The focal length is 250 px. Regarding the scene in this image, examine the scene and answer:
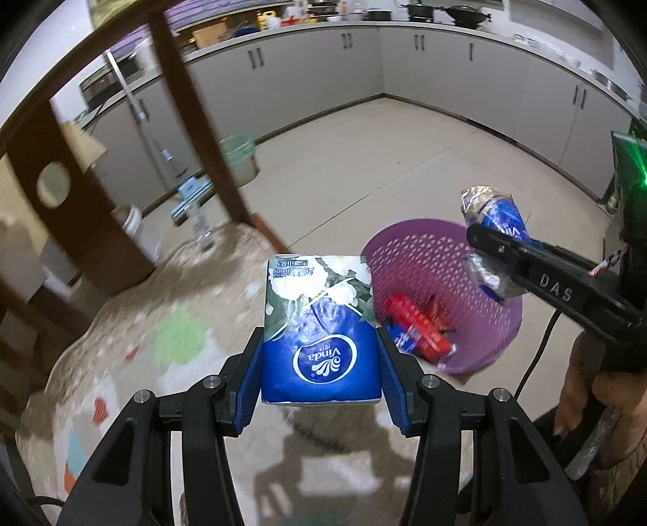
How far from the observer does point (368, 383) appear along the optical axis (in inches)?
3.74

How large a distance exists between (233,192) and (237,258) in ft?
0.28

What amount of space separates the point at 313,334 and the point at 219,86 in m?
1.53

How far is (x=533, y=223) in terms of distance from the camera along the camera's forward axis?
79.5 centimetres

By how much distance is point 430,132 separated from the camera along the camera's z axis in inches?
52.08

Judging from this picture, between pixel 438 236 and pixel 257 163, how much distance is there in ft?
4.13

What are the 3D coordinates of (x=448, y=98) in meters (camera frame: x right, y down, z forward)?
(0.951, -1.279, 1.368)

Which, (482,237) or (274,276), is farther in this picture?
(482,237)

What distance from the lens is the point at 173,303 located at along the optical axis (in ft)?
0.93

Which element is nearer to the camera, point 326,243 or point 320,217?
point 326,243

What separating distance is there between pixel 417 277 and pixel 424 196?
700 mm

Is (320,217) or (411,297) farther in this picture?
(320,217)

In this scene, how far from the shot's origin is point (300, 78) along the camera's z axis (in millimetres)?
1304

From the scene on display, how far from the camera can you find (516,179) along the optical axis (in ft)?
3.20

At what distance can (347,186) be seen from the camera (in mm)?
1055

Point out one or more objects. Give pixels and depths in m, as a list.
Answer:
- quilted table cover (178, 336): 0.251 m
- tissue pack (320, 324): 0.105 m

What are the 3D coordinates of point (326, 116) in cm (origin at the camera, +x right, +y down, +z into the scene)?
(3.6, -114.9, 162.3)

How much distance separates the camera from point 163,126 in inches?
38.81
